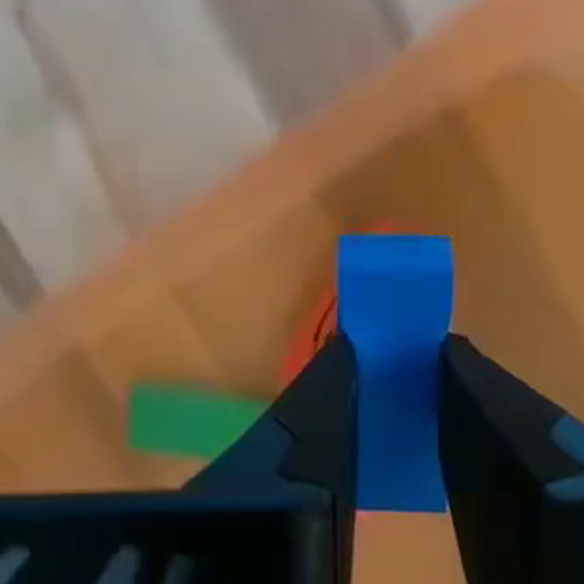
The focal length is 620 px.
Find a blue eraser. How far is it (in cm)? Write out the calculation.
Location: (397, 268)
Opposite edges: (395, 236), (395, 511)
Size in the image = 511 − 236 = 275 px
Real size ≈ 4.5 cm
Depth = focal length × real size / size in the image = 620 × 4.5 / 275 = 10.1 cm
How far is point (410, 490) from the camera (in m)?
0.100
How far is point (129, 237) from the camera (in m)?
0.182
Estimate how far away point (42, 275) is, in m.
0.188
